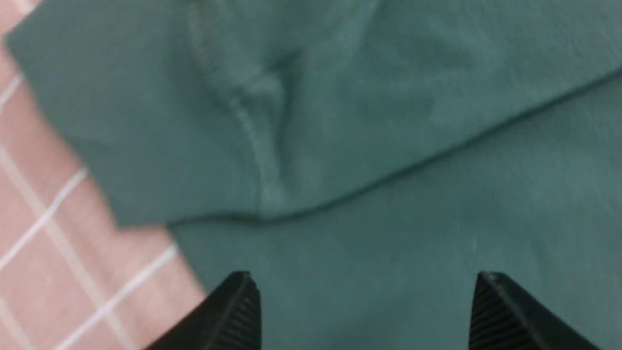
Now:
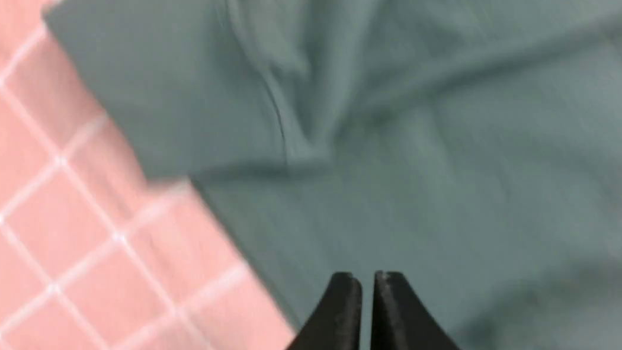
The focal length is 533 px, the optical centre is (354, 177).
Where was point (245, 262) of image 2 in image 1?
hidden
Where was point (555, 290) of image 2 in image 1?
out of view
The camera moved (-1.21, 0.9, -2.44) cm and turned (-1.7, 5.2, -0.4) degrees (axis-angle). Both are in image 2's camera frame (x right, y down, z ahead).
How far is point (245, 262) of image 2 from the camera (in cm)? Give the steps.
Same point in image 1: hidden, so can't triangulate
Estimated depth ≈ 20.1 cm
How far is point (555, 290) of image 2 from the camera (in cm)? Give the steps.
Same point in image 1: out of view, so can't triangulate
Estimated depth ≈ 17.2 cm
